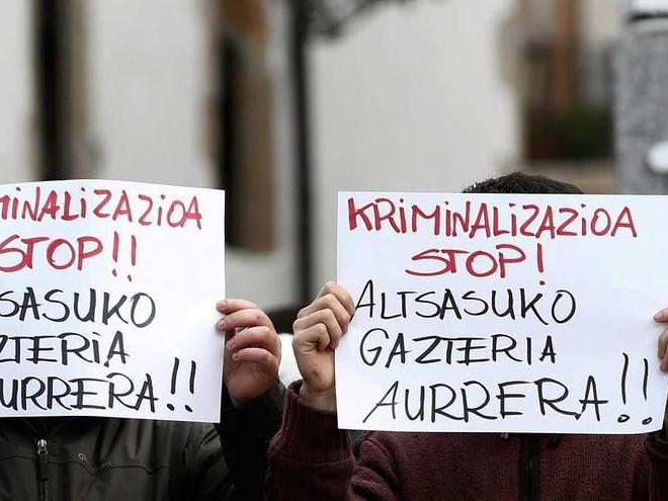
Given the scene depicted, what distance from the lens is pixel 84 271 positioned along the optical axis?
567 cm

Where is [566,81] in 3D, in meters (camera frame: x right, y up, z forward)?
(1.86, 1.35, 24.56)

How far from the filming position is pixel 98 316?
5.64 m

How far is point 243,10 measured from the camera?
23.9 meters

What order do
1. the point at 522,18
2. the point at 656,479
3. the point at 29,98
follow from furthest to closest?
the point at 522,18
the point at 29,98
the point at 656,479

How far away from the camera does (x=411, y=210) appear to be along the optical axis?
562cm

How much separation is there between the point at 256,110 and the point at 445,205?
18.6m

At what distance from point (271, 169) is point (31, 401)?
18864mm

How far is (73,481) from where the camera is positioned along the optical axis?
5.49 meters

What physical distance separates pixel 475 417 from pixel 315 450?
336 mm

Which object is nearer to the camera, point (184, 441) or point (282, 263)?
point (184, 441)

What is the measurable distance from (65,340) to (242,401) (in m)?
0.35

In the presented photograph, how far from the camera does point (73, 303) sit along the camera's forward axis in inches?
223

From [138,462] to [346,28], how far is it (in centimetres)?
1825

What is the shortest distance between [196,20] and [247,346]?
16.8 m

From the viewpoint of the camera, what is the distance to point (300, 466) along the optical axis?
5318 mm

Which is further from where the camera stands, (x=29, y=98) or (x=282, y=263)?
(x=282, y=263)

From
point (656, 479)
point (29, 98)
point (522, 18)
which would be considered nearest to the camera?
point (656, 479)

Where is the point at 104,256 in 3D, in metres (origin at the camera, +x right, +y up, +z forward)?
(-0.42, -0.01, 5.69)

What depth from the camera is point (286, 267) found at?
2435 cm

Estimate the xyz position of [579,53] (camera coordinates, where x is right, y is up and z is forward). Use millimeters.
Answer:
(1986, 1597, 24865)

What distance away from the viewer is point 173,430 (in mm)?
5789

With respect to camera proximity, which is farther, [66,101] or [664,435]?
[66,101]
